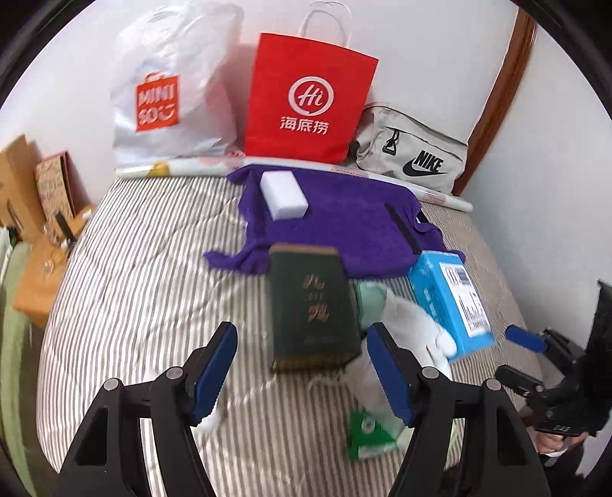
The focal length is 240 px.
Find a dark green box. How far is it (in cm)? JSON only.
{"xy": [312, 310], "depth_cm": 20.5}
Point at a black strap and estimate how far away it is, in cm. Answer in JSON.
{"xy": [402, 229], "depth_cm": 40.9}
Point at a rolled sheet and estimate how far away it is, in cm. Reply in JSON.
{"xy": [184, 170], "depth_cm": 35.9}
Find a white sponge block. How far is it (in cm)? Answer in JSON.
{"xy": [284, 194], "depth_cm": 33.8}
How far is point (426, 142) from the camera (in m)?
0.452
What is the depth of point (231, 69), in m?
0.311
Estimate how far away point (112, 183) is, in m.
0.334
